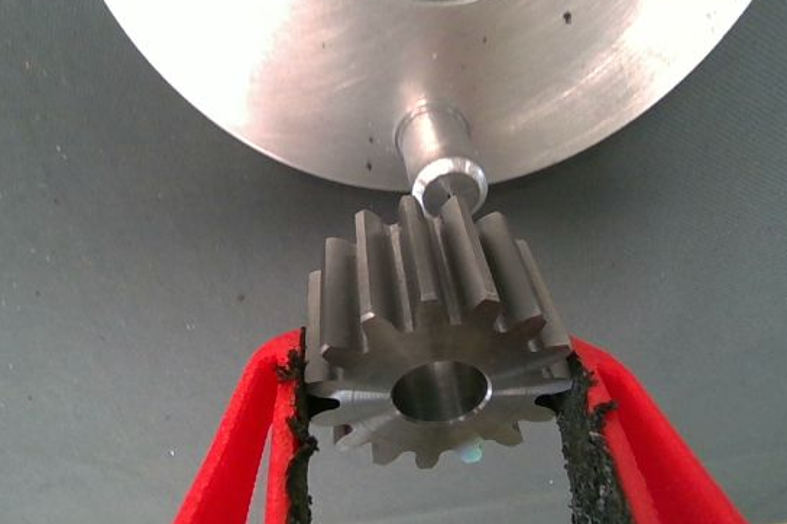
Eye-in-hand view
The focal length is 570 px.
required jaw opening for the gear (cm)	3.9
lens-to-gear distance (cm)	7.9
